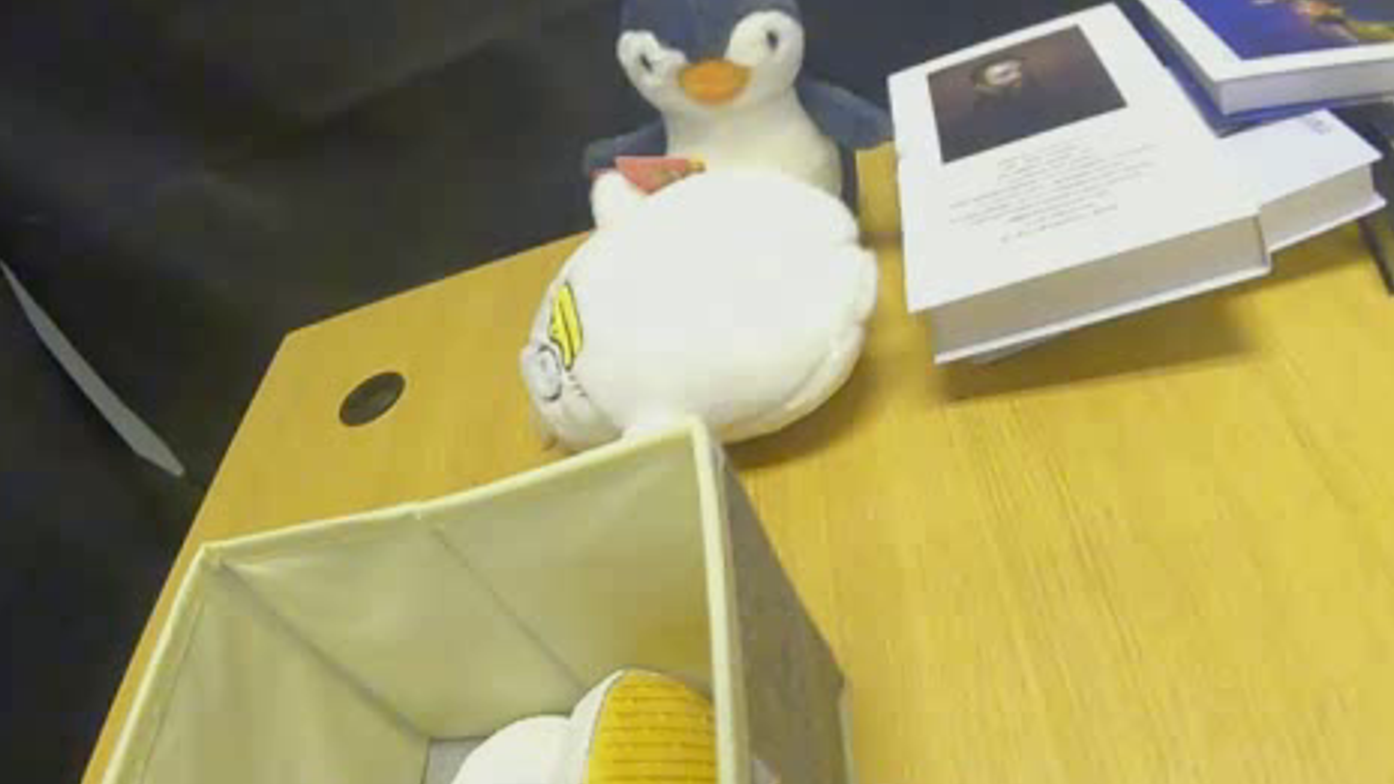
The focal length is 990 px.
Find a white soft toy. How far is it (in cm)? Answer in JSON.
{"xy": [701, 319], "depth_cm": 45.2}
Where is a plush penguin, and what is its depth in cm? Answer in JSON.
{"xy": [701, 19], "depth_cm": 48.0}
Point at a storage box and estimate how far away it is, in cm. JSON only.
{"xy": [395, 629], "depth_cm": 35.3}
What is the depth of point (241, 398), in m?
1.036
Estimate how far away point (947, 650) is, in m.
0.374
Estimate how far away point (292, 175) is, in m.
0.836
